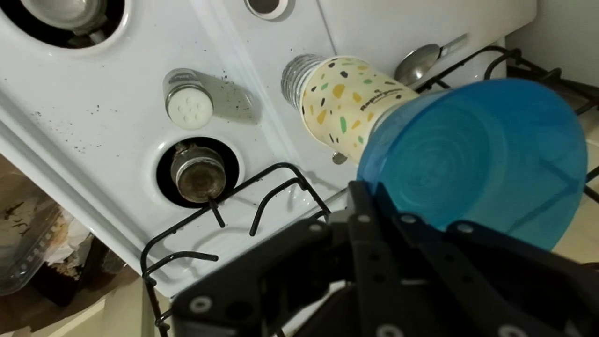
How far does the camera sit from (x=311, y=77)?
0.996ft

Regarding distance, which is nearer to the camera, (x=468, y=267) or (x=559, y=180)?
(x=468, y=267)

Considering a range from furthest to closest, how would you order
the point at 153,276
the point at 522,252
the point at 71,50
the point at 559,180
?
1. the point at 153,276
2. the point at 71,50
3. the point at 559,180
4. the point at 522,252

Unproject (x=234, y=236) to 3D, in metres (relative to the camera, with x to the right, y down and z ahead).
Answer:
(-0.098, 0.096, 0.494)

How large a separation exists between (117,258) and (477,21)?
648mm

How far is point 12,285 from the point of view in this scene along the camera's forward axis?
1.798 ft

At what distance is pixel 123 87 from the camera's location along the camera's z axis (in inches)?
14.21

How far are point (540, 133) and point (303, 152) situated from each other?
0.969ft

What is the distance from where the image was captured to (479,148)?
20.9 cm

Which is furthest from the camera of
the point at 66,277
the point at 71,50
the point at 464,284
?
the point at 66,277

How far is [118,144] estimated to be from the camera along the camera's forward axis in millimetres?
384

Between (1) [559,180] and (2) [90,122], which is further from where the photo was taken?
(2) [90,122]

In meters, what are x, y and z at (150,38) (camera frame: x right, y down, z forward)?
(-0.154, -0.134, 0.350)

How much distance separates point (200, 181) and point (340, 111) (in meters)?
0.237

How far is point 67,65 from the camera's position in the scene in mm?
334

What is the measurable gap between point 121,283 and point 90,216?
29.0cm

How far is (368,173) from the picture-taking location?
0.560 ft

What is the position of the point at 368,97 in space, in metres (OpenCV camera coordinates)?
(0.046, -0.049, 0.234)

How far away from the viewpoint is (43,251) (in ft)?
1.845

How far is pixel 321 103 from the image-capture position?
27.9cm

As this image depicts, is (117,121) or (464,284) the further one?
(117,121)

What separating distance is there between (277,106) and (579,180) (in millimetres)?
299

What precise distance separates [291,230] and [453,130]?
0.135 metres
